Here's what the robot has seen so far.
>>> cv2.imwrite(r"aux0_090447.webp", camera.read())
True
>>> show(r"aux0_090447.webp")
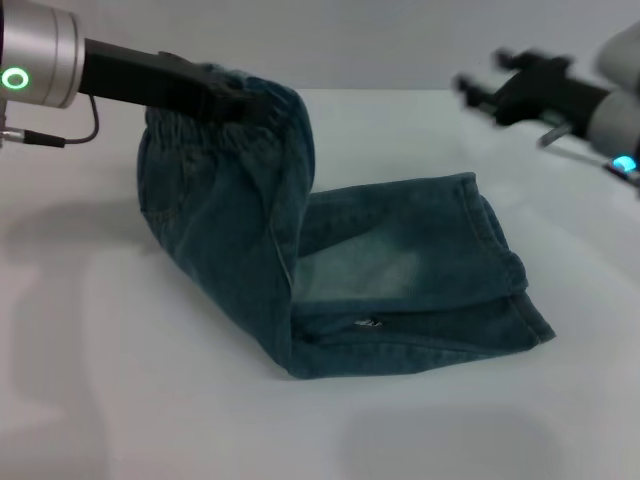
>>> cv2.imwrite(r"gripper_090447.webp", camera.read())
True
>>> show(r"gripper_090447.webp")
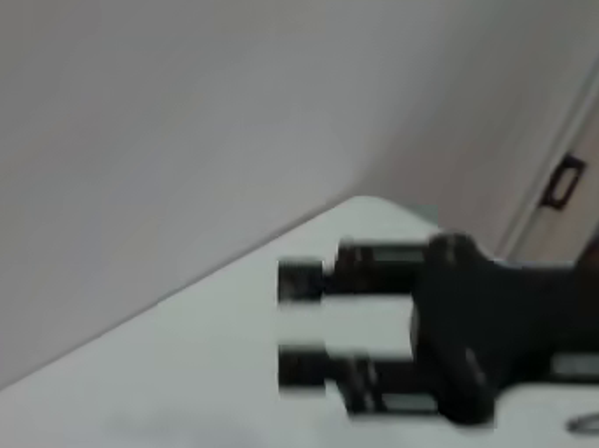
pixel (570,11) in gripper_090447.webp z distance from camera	110.6 centimeters
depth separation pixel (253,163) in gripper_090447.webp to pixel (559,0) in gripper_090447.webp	41.1 centimeters
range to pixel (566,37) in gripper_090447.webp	116.2 centimeters
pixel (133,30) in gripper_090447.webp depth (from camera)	46.0 centimeters
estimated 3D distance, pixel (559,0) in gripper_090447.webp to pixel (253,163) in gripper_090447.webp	52.0 centimeters
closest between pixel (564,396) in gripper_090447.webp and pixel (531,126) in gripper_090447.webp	Pixel (564,396) in gripper_090447.webp
